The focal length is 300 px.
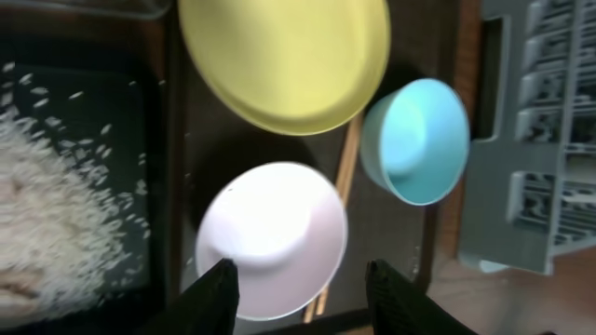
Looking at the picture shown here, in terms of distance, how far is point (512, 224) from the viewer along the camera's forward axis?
344mm

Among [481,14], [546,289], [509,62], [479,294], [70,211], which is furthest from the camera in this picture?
[546,289]

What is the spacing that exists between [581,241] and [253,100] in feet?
1.559

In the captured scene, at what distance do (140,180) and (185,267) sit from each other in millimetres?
78

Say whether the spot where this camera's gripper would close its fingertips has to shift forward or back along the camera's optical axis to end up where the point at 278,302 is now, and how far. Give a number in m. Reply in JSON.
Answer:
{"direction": "forward", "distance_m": 0.147}

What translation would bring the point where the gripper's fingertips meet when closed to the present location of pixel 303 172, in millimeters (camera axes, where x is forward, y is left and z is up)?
(139, -3, 30)

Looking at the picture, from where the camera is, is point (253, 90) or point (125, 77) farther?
point (253, 90)

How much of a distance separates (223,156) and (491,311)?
0.471m

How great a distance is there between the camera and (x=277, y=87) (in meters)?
0.260

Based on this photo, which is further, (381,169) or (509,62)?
(509,62)

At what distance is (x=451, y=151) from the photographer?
1.046 ft

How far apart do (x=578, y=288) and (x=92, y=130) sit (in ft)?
2.763

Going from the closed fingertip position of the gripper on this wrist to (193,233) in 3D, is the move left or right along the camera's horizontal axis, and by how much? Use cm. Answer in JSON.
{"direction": "left", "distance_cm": 8.5}

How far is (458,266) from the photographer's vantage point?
409 mm

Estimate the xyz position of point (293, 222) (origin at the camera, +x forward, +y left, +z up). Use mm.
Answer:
(282, 6, -51)

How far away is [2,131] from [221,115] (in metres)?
0.134

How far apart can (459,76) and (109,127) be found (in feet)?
1.231

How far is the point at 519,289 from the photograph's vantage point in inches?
19.27

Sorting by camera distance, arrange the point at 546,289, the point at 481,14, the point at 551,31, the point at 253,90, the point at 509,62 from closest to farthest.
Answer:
the point at 253,90 < the point at 551,31 < the point at 509,62 < the point at 481,14 < the point at 546,289

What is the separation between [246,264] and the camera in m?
0.262

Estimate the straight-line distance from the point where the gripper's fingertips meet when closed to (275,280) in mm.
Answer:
181

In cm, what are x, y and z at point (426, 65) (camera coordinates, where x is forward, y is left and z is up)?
(34.2, -14.4, 11.6)

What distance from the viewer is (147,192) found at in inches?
8.79

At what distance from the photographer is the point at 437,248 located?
1.260 feet

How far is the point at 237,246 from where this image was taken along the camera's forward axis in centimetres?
25.8

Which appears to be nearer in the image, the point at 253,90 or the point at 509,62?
the point at 253,90

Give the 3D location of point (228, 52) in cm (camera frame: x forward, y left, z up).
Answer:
(23.7, 5.7, 9.1)
